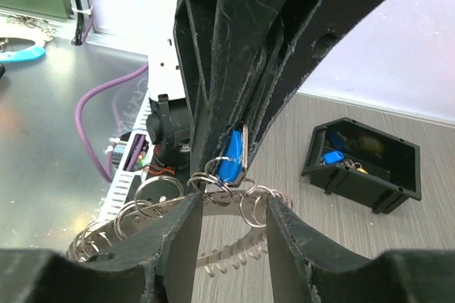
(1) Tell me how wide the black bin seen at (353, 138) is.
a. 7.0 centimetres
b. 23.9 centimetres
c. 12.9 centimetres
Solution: c.
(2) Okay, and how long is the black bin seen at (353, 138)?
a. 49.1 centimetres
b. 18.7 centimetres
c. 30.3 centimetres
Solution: b.
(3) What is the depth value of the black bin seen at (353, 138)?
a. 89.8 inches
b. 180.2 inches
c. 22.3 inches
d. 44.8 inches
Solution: c.
